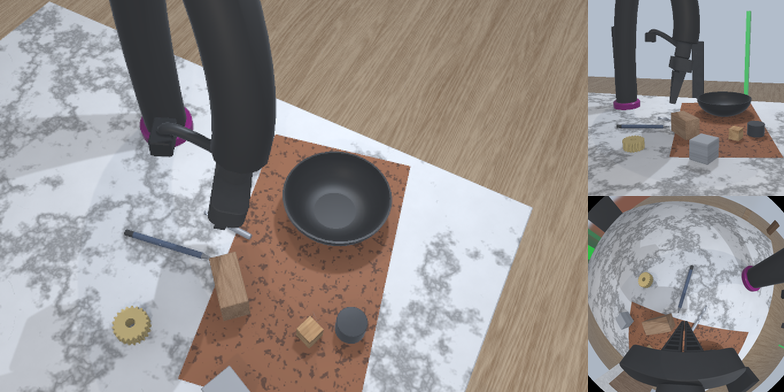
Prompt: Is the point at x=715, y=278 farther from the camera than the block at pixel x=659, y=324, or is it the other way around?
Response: point at x=715, y=278

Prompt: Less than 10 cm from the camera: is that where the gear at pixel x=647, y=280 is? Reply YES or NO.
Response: NO

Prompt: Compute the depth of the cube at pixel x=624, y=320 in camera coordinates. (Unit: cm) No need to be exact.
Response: 19

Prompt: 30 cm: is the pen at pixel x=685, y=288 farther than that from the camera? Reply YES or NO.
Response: NO

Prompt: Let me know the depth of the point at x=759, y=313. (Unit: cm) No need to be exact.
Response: 20

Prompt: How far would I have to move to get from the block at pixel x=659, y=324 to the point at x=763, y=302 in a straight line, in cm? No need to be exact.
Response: 37

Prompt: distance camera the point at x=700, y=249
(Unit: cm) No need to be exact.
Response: 23

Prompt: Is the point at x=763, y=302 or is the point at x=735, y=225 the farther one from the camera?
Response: point at x=735, y=225

